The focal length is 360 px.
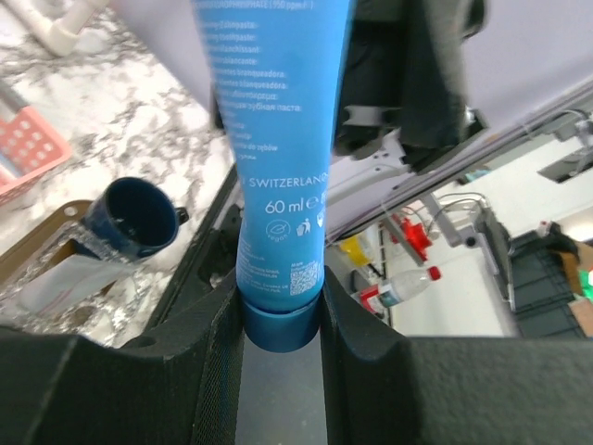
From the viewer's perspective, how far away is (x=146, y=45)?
0.750m

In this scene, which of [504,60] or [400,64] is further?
[504,60]

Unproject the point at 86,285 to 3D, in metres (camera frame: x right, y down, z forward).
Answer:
(-0.158, 0.043, 0.267)

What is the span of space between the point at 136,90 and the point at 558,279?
8.125 ft

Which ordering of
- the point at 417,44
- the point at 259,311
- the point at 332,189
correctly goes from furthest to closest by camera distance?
1. the point at 332,189
2. the point at 417,44
3. the point at 259,311

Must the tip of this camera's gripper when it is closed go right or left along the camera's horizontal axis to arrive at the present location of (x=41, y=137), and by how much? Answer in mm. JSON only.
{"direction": "left", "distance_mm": 269}

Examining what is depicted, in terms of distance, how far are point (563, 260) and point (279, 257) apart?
2699mm

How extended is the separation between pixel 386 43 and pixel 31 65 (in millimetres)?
550

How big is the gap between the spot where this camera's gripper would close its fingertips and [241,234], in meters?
0.051

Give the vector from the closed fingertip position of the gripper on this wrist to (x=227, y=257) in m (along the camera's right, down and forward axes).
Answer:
(-0.118, 0.033, 0.480)

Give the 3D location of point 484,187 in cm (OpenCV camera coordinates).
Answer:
(157.1, -33.5, 307.2)

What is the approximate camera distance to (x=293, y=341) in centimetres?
7.5

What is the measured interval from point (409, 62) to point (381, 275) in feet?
3.470

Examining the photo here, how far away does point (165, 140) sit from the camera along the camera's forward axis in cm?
65.3

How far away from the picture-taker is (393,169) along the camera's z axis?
0.524 meters

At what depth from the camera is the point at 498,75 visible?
2.294ft

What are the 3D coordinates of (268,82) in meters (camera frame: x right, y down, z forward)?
(-0.007, -0.030, 0.076)

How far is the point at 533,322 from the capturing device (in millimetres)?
2125

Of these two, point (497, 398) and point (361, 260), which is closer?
point (497, 398)

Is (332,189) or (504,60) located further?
(504,60)

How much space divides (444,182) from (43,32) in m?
0.779

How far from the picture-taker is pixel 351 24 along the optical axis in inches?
6.44

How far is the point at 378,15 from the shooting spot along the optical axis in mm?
158

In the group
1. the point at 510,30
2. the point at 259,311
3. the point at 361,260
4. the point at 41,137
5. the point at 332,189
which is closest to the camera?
the point at 259,311

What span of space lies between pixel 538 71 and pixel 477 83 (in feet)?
0.356

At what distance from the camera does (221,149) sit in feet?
2.577

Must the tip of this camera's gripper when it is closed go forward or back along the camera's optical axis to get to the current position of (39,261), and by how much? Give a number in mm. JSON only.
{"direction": "forward", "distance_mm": 149}
